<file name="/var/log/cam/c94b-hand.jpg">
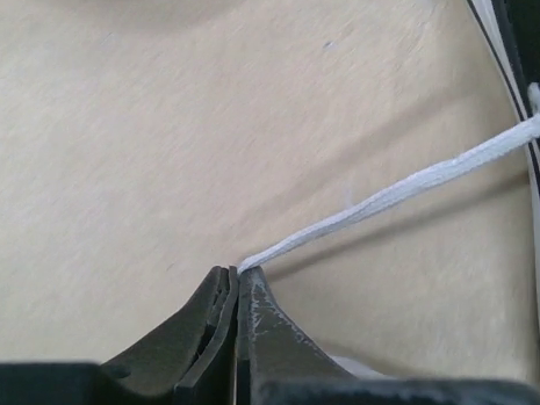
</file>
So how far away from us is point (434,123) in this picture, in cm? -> 15.4 centimeters.
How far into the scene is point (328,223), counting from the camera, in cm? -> 15.5 centimeters.
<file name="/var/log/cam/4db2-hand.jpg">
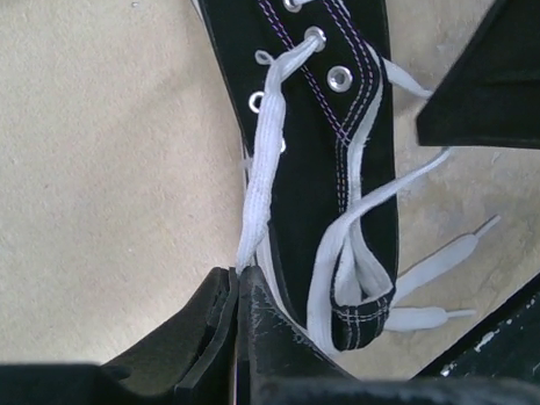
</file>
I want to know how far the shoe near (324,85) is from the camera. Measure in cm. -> 19.1 centimeters.
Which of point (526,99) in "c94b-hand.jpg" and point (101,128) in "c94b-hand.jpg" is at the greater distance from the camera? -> Point (101,128) in "c94b-hand.jpg".
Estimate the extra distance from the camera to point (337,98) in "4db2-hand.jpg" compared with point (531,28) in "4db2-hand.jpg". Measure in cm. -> 3.2 centimeters.
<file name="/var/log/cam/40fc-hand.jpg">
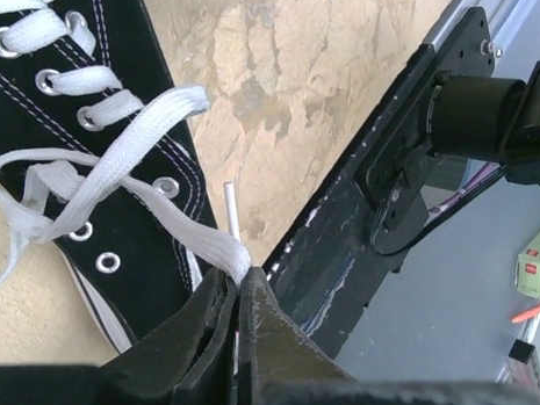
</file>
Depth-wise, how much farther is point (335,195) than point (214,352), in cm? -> 25.9 centimeters.
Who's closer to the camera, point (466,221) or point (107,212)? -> Point (107,212).
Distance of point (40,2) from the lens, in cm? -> 15.5 centimeters.
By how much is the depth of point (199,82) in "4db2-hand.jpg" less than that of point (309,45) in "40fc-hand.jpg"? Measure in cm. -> 7.5 centimeters.
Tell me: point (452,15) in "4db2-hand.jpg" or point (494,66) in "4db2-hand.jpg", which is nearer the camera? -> Point (494,66) in "4db2-hand.jpg".
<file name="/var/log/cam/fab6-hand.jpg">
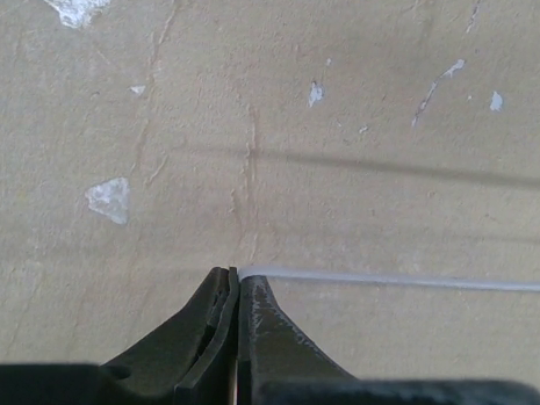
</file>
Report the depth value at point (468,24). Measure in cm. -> 18.5 centimeters.
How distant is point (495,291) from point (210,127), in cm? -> 13.7 centimeters.
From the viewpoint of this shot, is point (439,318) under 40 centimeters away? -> Yes.
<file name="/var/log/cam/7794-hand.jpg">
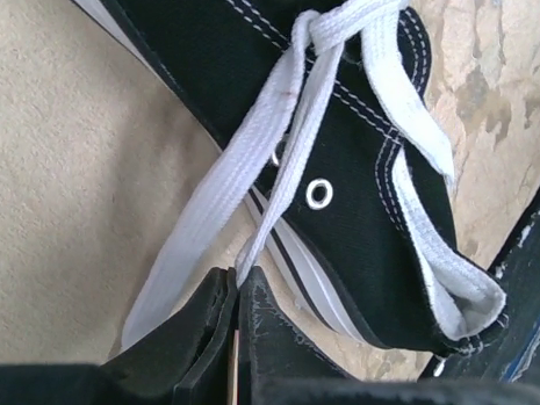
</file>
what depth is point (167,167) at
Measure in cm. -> 14.5 centimeters.
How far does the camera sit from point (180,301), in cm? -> 15.1 centimeters.
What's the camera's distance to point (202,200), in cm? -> 12.3 centimeters.
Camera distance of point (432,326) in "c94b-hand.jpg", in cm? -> 15.6 centimeters.
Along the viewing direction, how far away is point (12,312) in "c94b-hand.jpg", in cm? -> 16.4 centimeters.
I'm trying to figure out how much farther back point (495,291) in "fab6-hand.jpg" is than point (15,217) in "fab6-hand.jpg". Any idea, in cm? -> 2.9 centimeters.
